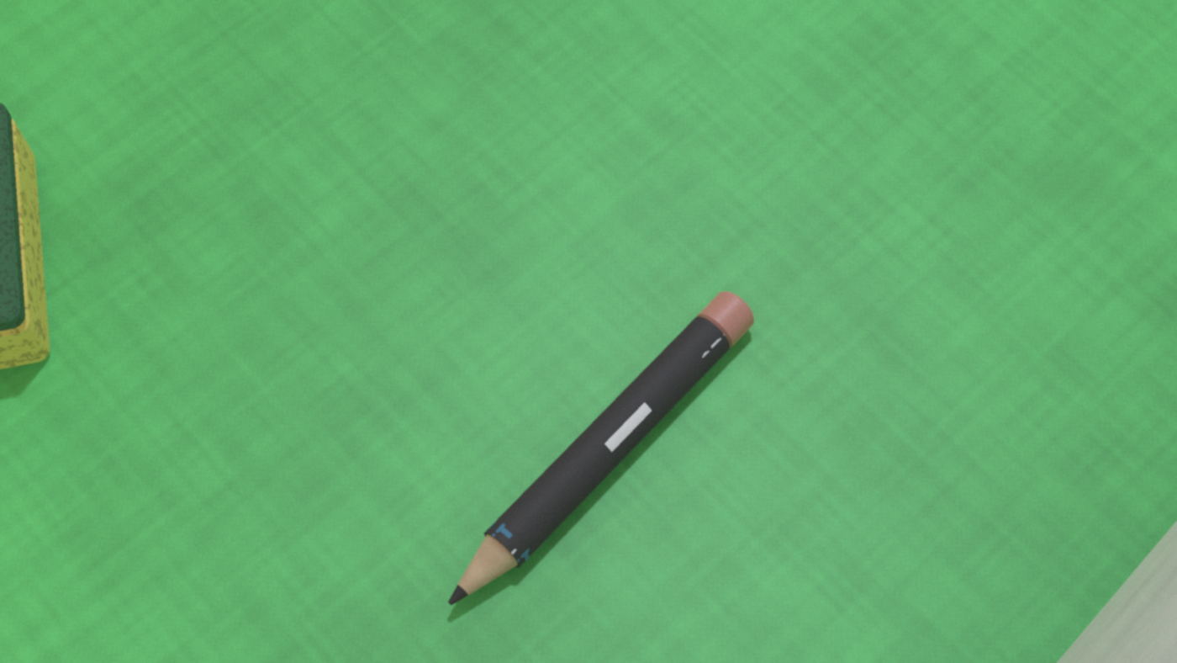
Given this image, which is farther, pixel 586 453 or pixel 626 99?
pixel 626 99

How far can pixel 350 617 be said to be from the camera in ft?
1.28

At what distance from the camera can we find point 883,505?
1.323 ft

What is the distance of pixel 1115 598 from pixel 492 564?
0.480ft

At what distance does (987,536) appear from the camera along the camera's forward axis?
15.73 inches

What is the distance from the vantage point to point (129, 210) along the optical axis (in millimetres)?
441

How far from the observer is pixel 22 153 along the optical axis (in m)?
0.43

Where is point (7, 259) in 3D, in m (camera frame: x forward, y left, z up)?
(0.404, 0.146, 0.018)

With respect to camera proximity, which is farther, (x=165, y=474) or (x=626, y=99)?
(x=626, y=99)

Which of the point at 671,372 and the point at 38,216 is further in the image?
the point at 38,216

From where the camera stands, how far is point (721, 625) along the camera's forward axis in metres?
0.39

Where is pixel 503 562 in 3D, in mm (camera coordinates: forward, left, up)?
(387, 21, -56)

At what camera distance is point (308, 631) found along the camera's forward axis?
39.0 cm

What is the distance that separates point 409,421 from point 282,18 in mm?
135

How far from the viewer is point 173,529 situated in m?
0.40

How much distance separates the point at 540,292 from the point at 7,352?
138 mm

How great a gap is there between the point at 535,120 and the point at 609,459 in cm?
10.9
